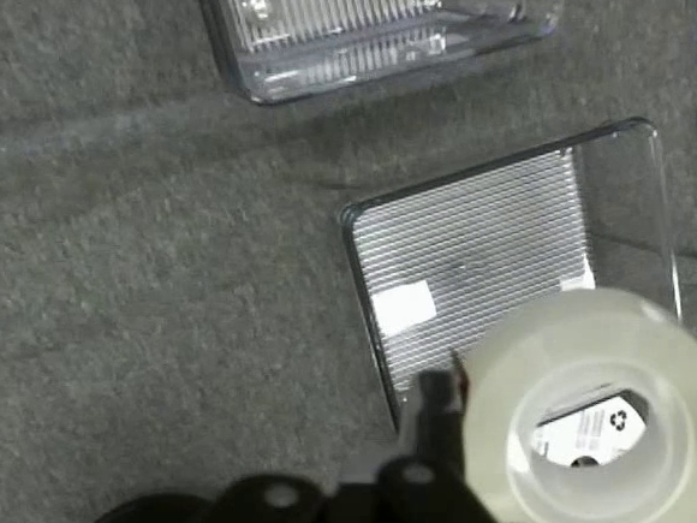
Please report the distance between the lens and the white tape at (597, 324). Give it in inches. I'd say 6.3 in.
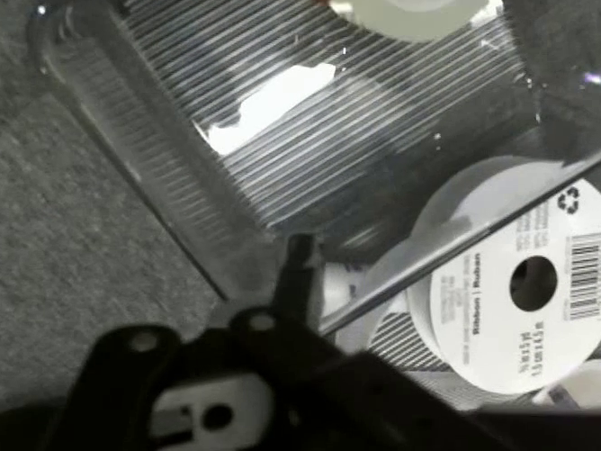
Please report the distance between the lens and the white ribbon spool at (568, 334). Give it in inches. I'd say 10.0 in.
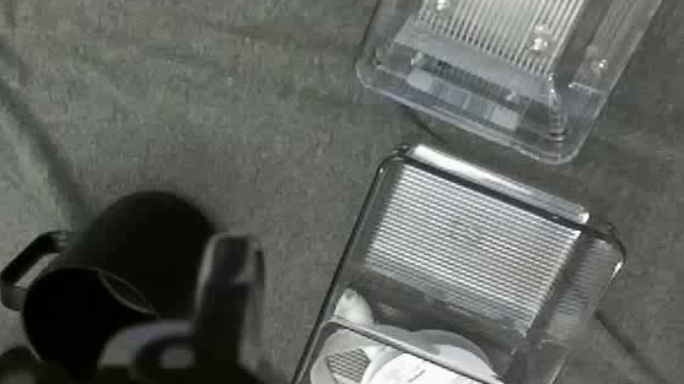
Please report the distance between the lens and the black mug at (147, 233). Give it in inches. I'd say 19.7 in.
